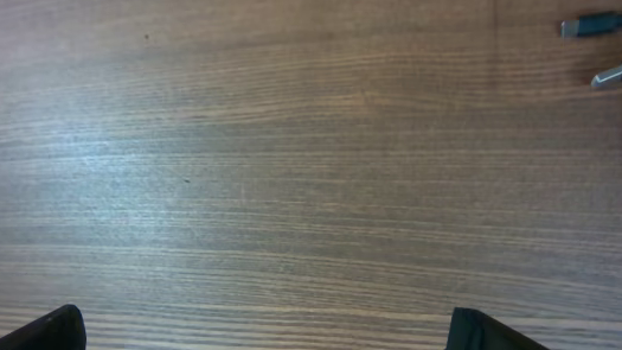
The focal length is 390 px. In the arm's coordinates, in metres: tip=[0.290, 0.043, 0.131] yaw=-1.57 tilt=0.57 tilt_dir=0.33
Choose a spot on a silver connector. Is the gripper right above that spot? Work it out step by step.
Silver connector: at (609, 77)
Where the gripper would land: (320, 267)
Offset right in the image ≈ 0.151 m
Offset up in the image ≈ 0.103 m
Image right, in the arm's axes = (cos(yaw), sin(yaw)) = (cos(-1.57), sin(-1.57)) = (0.001, -1.000)
Image up, in the arm's axes = (-sin(yaw), cos(yaw)) = (1.000, 0.001)
Move = offset right * image right + offset up * image up = 0.151 * (0.001, -1.000) + 0.103 * (1.000, 0.001) = (0.103, -0.151) m
Target = tip + move = (0.290, 0.043) + (0.103, -0.151) = (0.393, -0.108) m
Distance to move = sqrt(0.103^2 + (-0.151)^2) = 0.183 m
Lined up (within 0.02 m)? 0.183 >= 0.02, so no
